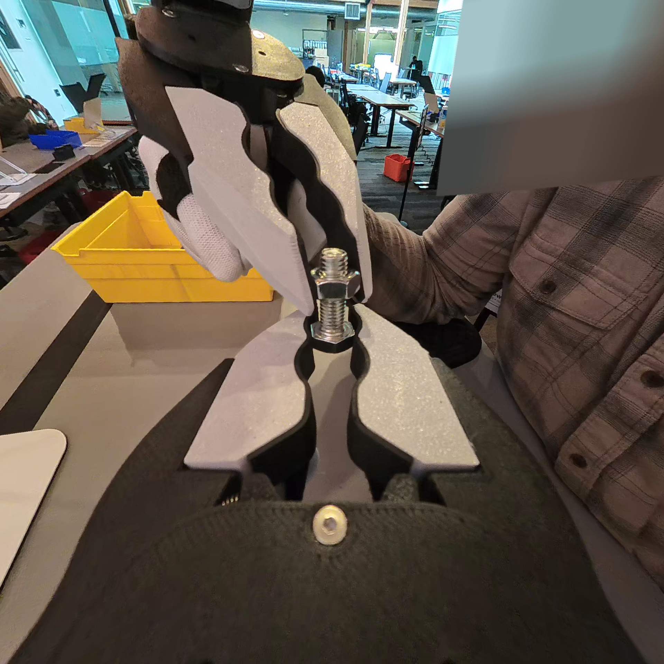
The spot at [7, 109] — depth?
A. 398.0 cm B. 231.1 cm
B
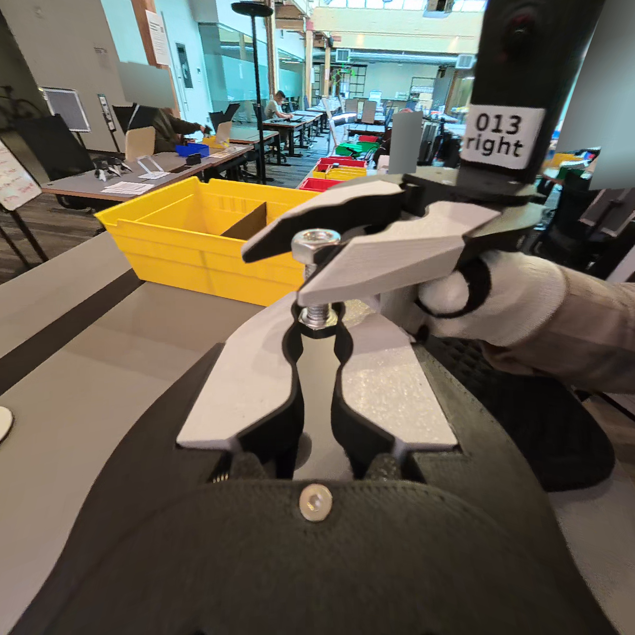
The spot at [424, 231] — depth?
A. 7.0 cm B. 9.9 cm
B
